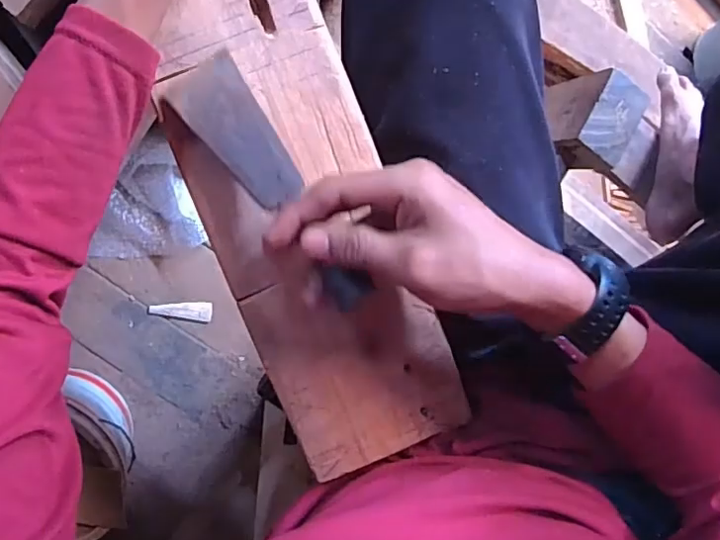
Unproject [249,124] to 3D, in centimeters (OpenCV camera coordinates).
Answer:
(-6.3, -8.3, 34.0)

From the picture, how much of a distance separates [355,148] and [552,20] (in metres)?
0.780

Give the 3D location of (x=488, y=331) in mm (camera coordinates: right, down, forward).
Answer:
(86, 42, 402)

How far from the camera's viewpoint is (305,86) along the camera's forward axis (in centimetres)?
35.8

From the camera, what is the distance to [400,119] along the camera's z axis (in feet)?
1.224

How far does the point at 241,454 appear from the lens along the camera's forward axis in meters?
1.113

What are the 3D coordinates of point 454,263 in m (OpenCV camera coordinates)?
(0.046, -0.003, 0.293)

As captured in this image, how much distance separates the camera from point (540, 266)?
30.8 cm

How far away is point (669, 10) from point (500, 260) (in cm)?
111.6

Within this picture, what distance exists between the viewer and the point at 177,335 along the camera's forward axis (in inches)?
41.82

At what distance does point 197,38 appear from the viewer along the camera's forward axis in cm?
33.7

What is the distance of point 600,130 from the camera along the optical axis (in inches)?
22.49

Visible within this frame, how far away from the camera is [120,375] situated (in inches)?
42.31

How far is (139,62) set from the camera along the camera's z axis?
0.309 m

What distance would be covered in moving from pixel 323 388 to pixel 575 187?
2.567ft
